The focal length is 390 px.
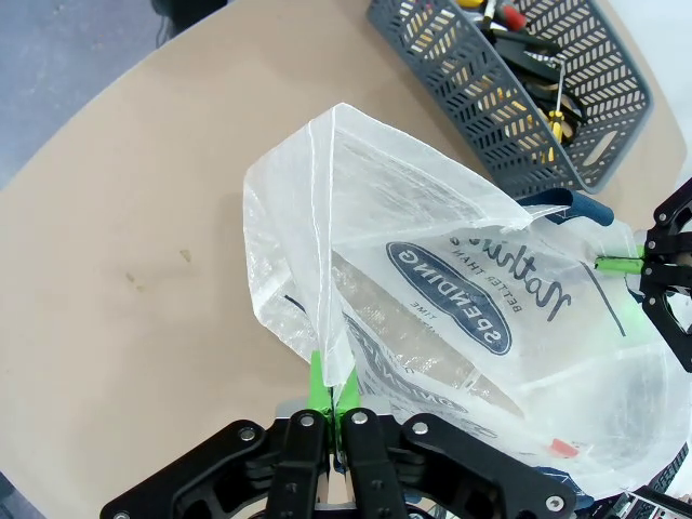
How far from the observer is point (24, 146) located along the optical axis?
1.004 m

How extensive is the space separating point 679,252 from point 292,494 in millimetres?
225

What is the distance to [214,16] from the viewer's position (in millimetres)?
339

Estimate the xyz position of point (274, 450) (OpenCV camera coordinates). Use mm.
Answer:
(-19, 49, 94)

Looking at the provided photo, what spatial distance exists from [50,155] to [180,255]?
0.181 meters

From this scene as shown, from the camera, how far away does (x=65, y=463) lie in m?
0.312

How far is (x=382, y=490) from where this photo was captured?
74 millimetres

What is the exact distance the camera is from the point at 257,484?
94mm

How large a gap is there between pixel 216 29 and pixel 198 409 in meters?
0.386

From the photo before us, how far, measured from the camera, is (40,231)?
1.002 feet

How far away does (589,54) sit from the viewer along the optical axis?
1.232 ft

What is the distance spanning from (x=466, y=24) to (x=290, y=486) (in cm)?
32.2

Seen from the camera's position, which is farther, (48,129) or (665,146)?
(48,129)

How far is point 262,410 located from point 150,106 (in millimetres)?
320

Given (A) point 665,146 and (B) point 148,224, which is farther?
(A) point 665,146

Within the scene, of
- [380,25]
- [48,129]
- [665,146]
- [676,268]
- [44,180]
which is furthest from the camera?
[48,129]

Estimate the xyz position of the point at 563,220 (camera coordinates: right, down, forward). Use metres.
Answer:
(0.135, -0.028, 0.215)

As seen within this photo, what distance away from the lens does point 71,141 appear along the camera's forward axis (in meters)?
0.311

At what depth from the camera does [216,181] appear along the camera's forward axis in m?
0.349

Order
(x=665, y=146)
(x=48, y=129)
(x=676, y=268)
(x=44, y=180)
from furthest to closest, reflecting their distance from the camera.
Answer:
(x=48, y=129), (x=665, y=146), (x=44, y=180), (x=676, y=268)

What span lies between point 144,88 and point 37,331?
0.881 ft

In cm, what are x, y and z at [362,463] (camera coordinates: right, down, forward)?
(0.4, 4.6, 8.3)

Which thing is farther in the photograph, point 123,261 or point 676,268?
point 123,261
